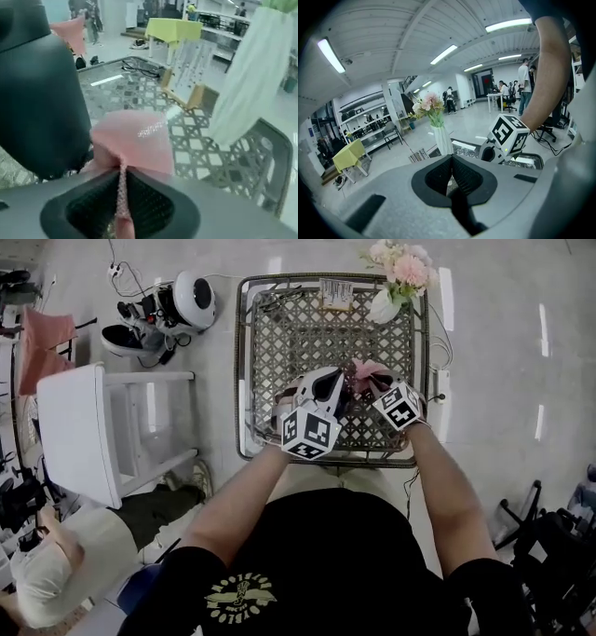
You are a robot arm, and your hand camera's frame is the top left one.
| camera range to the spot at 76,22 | 1.274 m |
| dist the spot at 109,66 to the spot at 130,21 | 5.349 m |
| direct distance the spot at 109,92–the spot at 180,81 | 0.191 m |
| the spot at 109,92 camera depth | 0.338 m |
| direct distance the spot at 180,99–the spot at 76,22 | 1.912 m |
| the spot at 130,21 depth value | 4.253 m |
